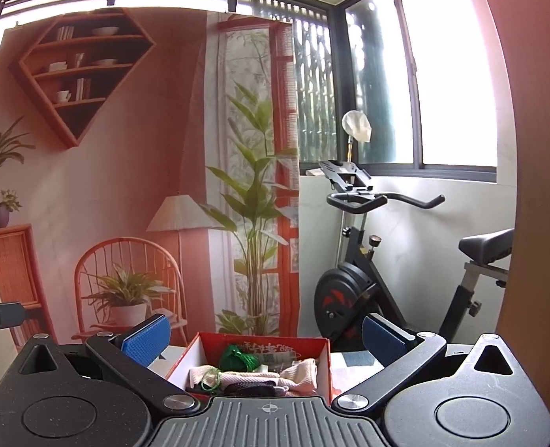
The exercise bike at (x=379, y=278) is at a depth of 1.21 metres.
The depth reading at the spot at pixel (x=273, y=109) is 1.14 metres.
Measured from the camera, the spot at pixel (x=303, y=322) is 1.65 metres away.
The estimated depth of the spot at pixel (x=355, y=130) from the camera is 1.64 metres.
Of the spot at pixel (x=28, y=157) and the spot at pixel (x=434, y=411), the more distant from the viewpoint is the spot at pixel (x=28, y=157).
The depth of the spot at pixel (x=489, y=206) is 0.95 metres.
